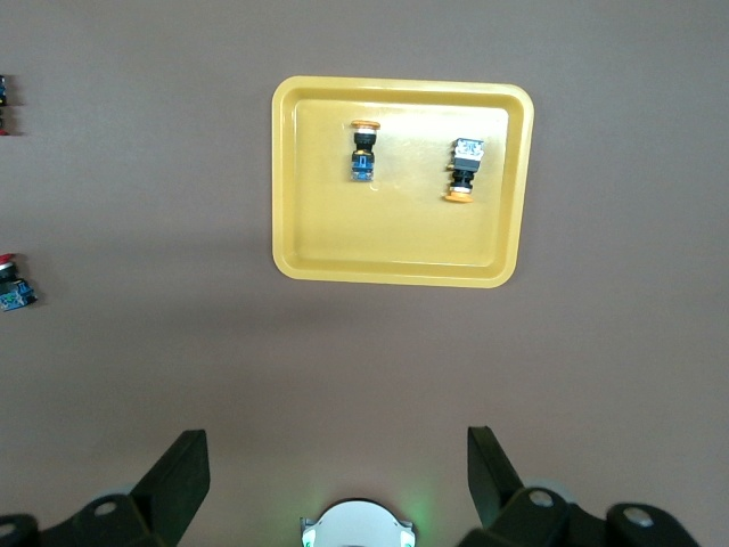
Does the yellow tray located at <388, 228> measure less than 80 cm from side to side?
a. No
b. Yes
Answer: b.
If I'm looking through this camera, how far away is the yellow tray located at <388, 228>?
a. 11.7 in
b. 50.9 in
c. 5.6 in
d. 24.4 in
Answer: d.
